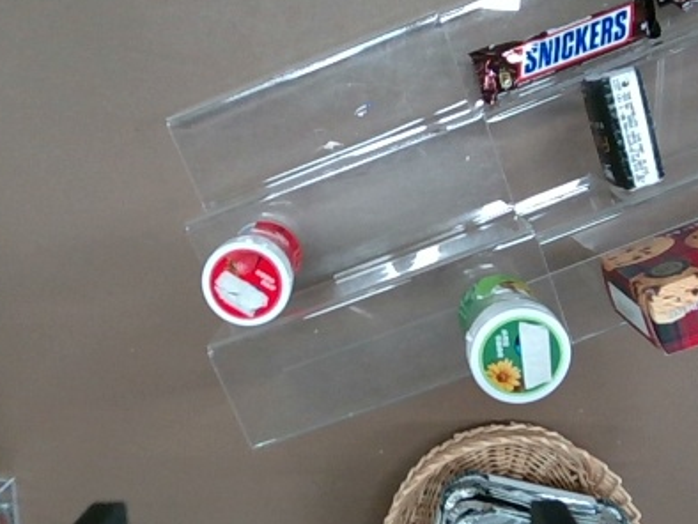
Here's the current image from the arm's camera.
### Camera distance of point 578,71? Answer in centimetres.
Looks like 50.1 cm.

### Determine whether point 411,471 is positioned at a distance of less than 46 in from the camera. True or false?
True.

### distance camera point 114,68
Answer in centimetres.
That's 56.6 cm.

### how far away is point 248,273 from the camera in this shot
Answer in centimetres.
It's about 41.7 cm away.

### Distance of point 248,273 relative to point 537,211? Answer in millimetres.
Roughly 270 mm in a straight line.

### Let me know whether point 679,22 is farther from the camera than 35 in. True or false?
False.

